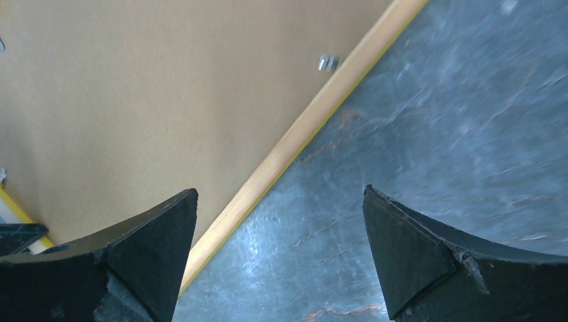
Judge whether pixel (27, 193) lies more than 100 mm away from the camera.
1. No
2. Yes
2
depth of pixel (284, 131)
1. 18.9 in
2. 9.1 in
2
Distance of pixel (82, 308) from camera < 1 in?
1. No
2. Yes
1
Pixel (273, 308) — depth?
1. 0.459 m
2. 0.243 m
2
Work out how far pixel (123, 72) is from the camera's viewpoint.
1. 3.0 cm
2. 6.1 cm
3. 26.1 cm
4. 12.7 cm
3
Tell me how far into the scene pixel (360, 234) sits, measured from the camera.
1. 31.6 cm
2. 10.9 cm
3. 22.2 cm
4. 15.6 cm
3
